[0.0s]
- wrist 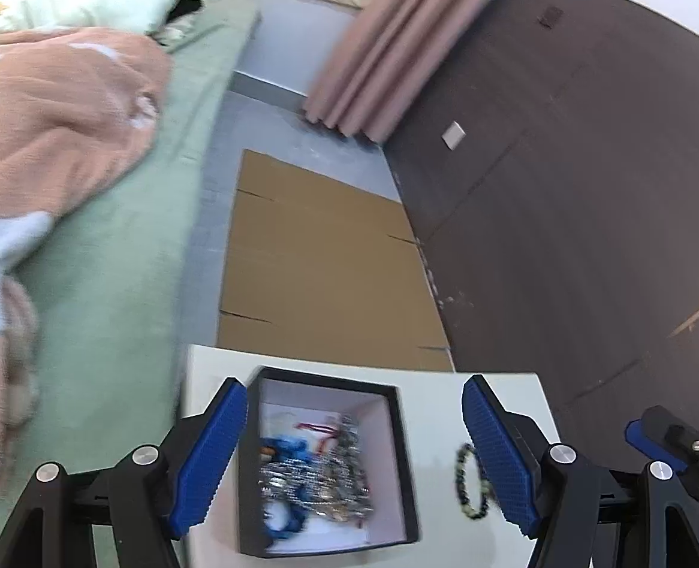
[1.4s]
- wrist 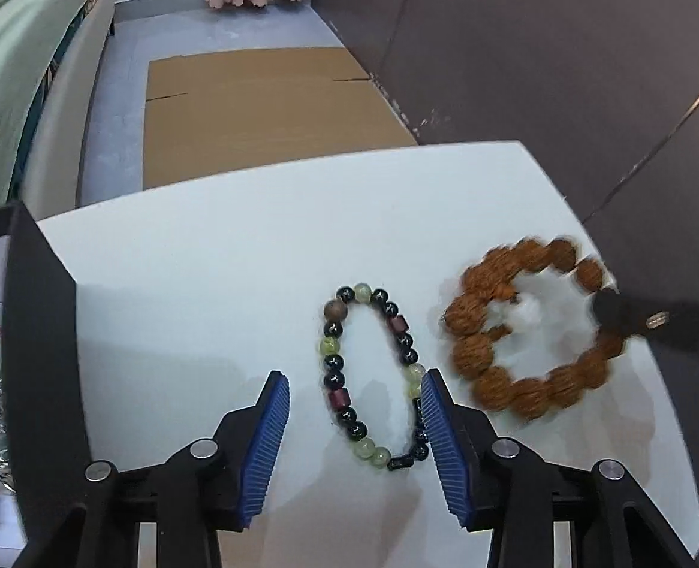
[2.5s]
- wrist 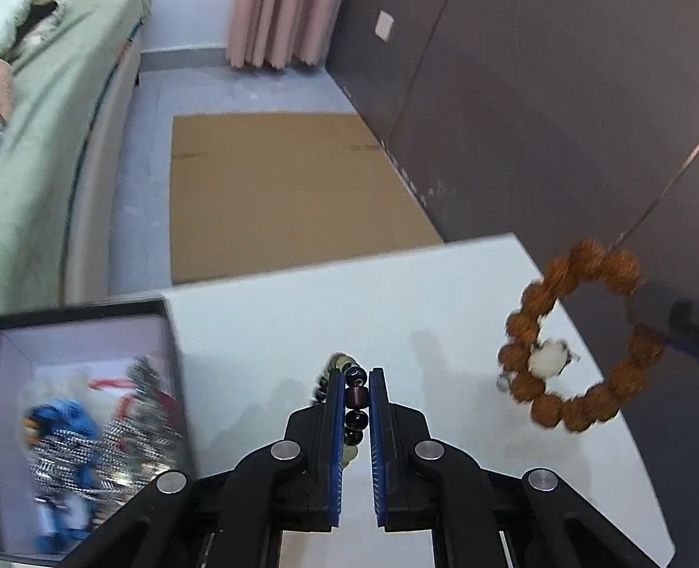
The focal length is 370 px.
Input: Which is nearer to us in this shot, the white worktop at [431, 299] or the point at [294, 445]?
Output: point at [294, 445]
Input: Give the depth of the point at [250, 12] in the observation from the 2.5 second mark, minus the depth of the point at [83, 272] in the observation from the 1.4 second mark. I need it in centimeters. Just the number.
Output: 95.6
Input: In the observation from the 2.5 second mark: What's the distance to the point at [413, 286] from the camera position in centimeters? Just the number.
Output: 27.7
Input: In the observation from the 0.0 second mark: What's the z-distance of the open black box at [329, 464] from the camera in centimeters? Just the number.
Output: 25.7
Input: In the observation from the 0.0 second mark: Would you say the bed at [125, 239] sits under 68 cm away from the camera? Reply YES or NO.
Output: YES
